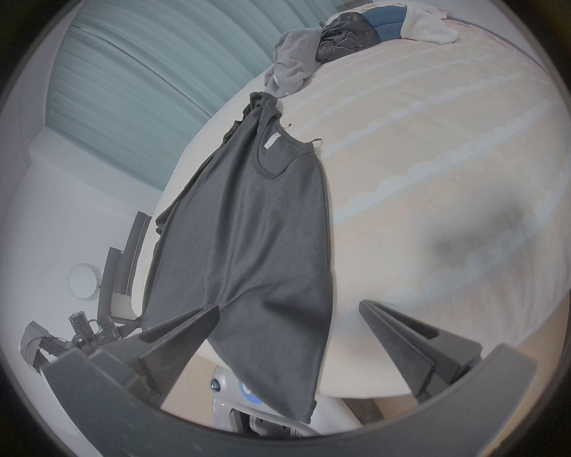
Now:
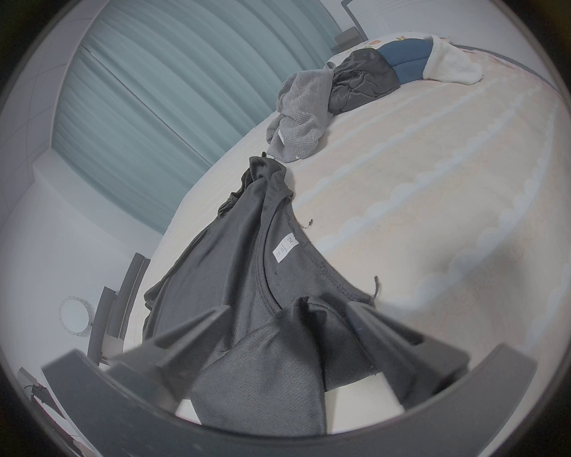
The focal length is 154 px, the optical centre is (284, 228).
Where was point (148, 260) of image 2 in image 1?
[150, 217]
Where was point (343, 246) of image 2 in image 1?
[307, 130]
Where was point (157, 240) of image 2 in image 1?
[159, 194]
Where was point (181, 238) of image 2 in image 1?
[187, 174]
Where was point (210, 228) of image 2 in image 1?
[216, 153]
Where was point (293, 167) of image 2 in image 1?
[283, 99]
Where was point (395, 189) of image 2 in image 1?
[344, 99]
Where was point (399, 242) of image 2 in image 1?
[339, 121]
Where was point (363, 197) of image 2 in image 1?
[323, 106]
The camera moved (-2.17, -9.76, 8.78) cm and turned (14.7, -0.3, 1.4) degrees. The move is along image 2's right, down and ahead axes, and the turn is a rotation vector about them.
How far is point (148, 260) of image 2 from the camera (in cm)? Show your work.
Same point in image 1: (150, 217)
Lens distortion: too large to triangulate
Depth ≈ 178.1 cm
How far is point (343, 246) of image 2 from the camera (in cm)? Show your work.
Same point in image 1: (307, 130)
Lens distortion: too large to triangulate
Depth ≈ 12.7 cm
